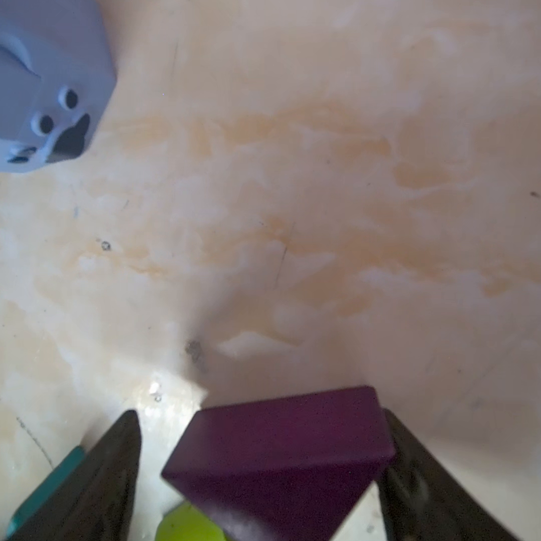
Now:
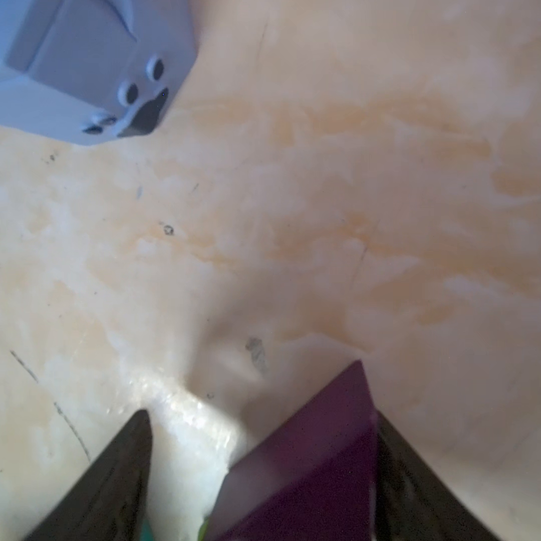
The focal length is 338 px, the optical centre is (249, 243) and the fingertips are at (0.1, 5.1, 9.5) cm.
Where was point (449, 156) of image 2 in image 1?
[353, 156]
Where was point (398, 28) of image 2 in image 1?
[296, 40]
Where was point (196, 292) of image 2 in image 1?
[136, 302]
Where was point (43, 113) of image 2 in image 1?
out of view
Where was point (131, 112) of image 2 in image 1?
[51, 140]
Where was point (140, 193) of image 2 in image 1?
[76, 213]
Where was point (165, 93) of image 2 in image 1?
[86, 119]
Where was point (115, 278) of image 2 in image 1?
[61, 295]
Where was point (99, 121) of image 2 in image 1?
[18, 152]
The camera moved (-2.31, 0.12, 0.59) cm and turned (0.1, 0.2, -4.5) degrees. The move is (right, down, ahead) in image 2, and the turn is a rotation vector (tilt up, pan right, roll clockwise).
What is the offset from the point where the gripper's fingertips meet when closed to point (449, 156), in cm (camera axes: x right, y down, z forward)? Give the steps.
In image 1: (353, 156)
Lens distortion: small
Without the rotation = (353, 156) rotated by (-0.1, -0.2, 4.5) degrees = (358, 165)
Shift in x = 358 - 449 = -91 px
Pixels from centre = 358 - 249 = 109 px
Depth = (focal length * move right - pixels from centre * move ahead) / shift = (338 * (-2.31) - 109 * 0.59) / (-91) = (-780.78 - 64.31) / (-91) = -845.09 / (-91) = 9.3 cm
Right of the camera ≈ 5.5 cm
Down from the camera ≈ -2.2 cm
From the fingertips = (right, down, depth) - fingertips = (5.5, -2.2, 9.3) - (0.1, 5.1, 9.5) = (5.4, -7.3, -0.2) cm
Would closing now pinch that exact spot? no
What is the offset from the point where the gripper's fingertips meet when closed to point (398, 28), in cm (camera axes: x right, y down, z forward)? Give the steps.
In image 1: (296, 40)
Lens distortion: small
Without the rotation = (296, 40) rotated by (-0.1, -0.2, 4.5) degrees = (310, 45)
Shift in x = 310 - 398 = -88 px
Pixels from centre = 310 - 249 = 61 px
Depth = (focal length * move right - pixels from centre * move ahead) / shift = (338 * (-2.31) - 61 * 0.59) / (-88) = (-780.78 - 35.99) / (-88) = -816.77 / (-88) = 9.3 cm
Right of the camera ≈ 4.1 cm
Down from the camera ≈ -5.5 cm
From the fingertips = (right, down, depth) - fingertips = (4.1, -5.5, 9.3) - (0.1, 5.1, 9.5) = (4.0, -10.6, -0.2) cm
Would closing now pinch that exact spot? no
